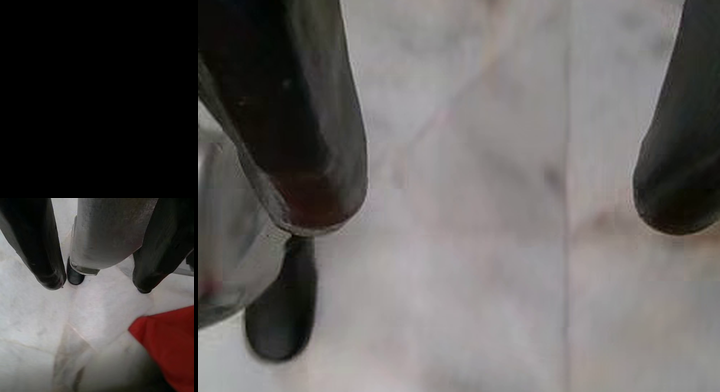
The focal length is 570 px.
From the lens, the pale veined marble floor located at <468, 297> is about 59cm away.
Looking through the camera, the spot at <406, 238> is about 60cm away.
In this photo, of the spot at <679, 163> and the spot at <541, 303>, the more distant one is the spot at <541, 303>.
